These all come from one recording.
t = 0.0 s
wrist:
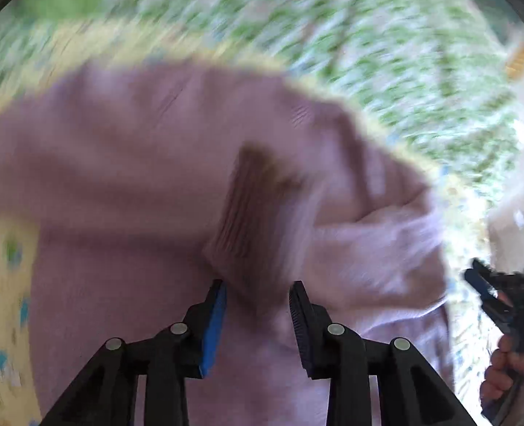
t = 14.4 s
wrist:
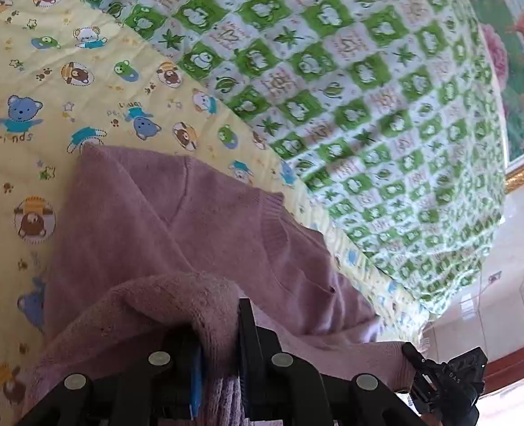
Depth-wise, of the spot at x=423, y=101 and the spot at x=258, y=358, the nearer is the spot at x=258, y=358.
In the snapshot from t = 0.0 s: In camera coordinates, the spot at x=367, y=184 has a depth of 249 mm.
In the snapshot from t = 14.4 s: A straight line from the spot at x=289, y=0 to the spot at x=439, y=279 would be 709 mm long.
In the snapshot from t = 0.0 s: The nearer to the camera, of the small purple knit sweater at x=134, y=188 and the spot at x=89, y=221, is the spot at x=89, y=221.
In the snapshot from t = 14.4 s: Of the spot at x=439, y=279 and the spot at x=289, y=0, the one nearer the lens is the spot at x=289, y=0.
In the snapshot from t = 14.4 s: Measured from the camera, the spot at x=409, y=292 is 643 mm away.
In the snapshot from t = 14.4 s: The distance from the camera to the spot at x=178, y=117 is 257 mm.
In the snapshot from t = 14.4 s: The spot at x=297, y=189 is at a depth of 380 mm.
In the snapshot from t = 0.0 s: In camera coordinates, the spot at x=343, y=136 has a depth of 249 mm.
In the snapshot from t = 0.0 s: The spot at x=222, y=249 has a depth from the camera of 140 mm.
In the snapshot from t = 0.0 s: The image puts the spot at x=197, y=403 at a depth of 99 mm.
